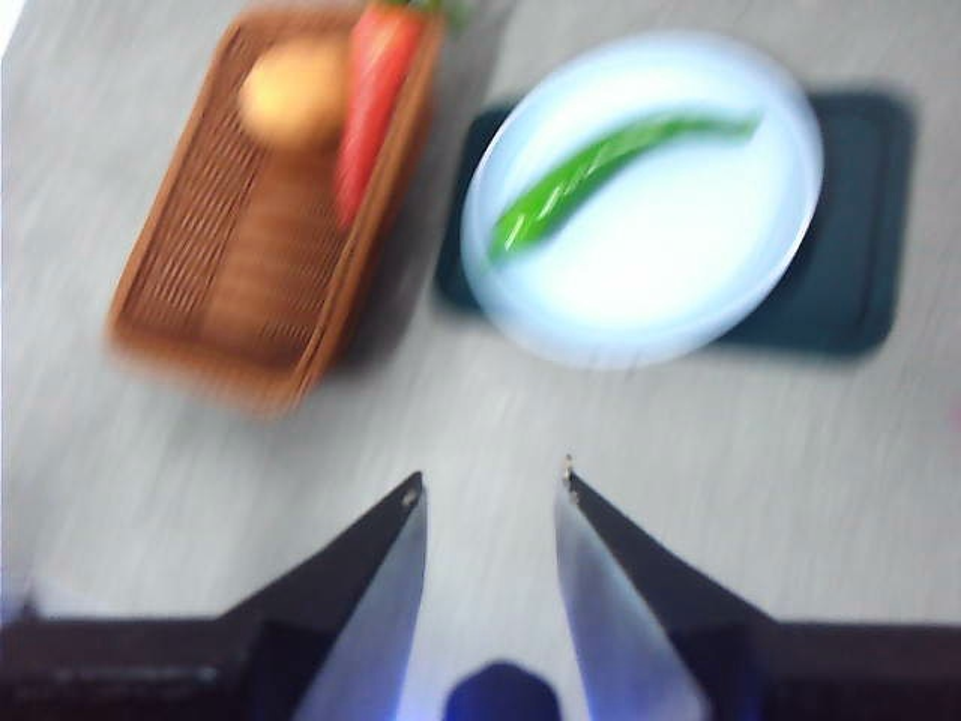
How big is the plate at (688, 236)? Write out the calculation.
True size ~ 22.3 cm
Edges: (530, 349), (753, 51)
Size in pixels = sqrt((753 - 530)**2 + (349 - 51)**2) = 372 px
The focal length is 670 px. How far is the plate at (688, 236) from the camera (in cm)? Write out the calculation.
Depth = focal length * true size / size in pixels = 670 * 22.3 / 372 = 40.2 cm
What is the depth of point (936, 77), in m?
0.362
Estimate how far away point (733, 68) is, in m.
0.376
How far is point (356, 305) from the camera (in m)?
0.446
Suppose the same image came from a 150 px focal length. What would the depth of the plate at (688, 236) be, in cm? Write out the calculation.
Depth = focal length * true size / size in pixels = 150 * 22.3 / 372 = 9.0 cm
